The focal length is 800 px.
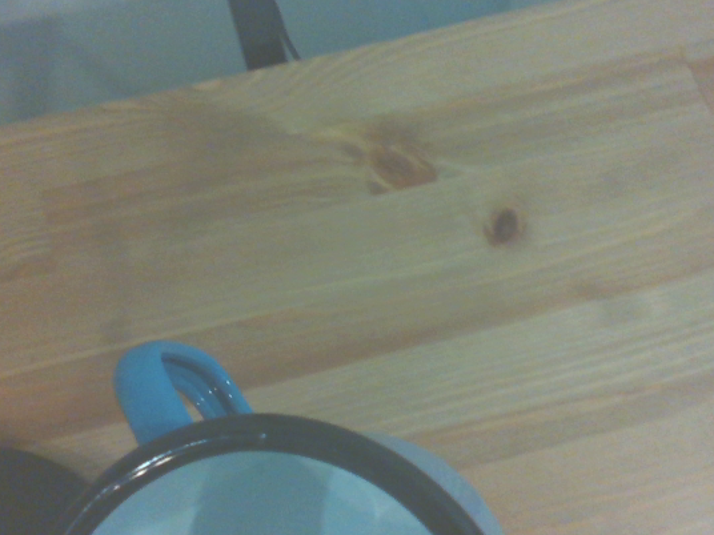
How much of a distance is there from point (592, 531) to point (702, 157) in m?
0.201

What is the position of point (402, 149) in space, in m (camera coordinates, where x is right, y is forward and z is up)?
(0.024, 0.426, 0.062)

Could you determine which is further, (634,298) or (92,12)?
(92,12)

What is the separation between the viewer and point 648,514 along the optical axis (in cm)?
36.7

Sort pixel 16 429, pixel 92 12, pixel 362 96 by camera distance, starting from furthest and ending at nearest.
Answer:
pixel 92 12, pixel 362 96, pixel 16 429

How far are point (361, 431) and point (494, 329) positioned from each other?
3.22 inches

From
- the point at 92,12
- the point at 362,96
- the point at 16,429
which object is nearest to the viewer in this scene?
the point at 16,429

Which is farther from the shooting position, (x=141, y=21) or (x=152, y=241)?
(x=141, y=21)

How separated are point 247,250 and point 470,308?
11.5cm

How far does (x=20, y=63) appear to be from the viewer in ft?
2.618

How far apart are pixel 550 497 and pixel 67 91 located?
26.94 inches

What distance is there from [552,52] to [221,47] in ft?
1.608

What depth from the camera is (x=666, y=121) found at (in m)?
0.436

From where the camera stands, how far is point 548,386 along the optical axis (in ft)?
1.263

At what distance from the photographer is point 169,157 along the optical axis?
1.379 feet

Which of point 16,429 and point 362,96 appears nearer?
point 16,429

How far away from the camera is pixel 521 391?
383mm

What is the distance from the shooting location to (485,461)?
37.2 centimetres

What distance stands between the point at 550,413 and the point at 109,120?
0.270 m

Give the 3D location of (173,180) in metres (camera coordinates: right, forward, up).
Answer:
(-0.095, 0.416, 0.045)

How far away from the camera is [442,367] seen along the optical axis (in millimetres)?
386

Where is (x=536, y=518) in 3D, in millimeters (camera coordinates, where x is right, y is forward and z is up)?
(80, 364, -112)

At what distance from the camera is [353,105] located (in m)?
0.434
